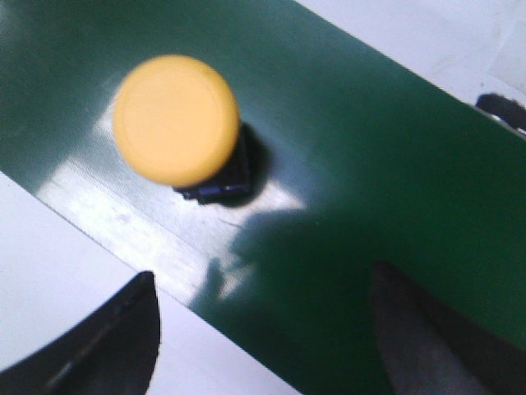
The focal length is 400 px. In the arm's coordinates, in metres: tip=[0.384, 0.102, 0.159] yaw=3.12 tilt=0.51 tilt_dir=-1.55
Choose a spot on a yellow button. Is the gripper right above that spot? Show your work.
Yellow button: at (176, 117)
Where the gripper would land: (273, 280)
Offset right in the picture ≈ -0.026 m
Offset up in the picture ≈ 0.051 m
Picture right, in the arm's axes = (cos(yaw), sin(yaw)) = (cos(3.12), sin(3.12)) = (-1.000, 0.022)
Picture up, in the arm's axes = (-sin(yaw), cos(yaw)) = (-0.022, -1.000)
Move = offset right × picture right + offset up × picture up = -0.026 × (-1.000, 0.022) + 0.051 × (-0.022, -1.000) = (0.025, -0.052) m
New position = tip + move = (0.384, 0.102) + (0.025, -0.052) = (0.409, 0.050) m
Length of the move = √(0.025² + (-0.052)²) = 0.058 m
Lined up (within 0.02 m)? 0.058 ≥ 0.02, so no
